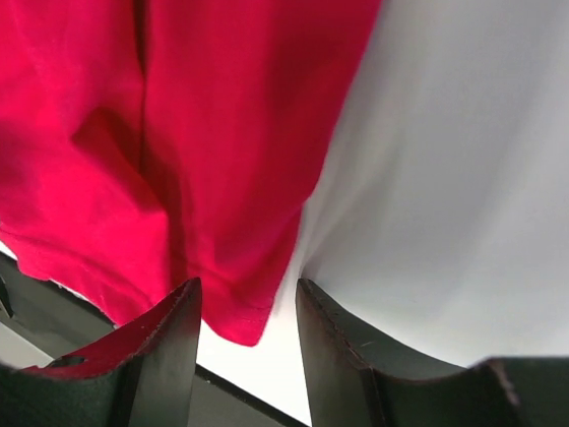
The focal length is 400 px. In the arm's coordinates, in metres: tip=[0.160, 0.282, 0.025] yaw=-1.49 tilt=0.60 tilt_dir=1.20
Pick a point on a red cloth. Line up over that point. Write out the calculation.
Red cloth: pixel (141, 141)
Going straight down, the gripper lands at: (250, 283)
Offset right in the image ≈ -0.040 m
Offset up in the image ≈ 0.049 m
Image right, in the arm's axes = (cos(yaw), sin(yaw)) = (cos(-1.49), sin(-1.49)) = (0.081, -0.997)
Image up, in the arm's axes = (-sin(yaw), cos(yaw)) = (0.997, 0.081)
Move = offset right · image right + offset up · image up = -0.040 · (0.081, -0.997) + 0.049 · (0.997, 0.081) = (0.046, 0.044) m
Target = tip + move = (0.160, 0.282) + (0.046, 0.044) = (0.206, 0.326) m
Length of the move = √(0.046² + 0.044²) = 0.064 m
Already lined up (within 0.02 m)? 0.064 ≥ 0.02, so no
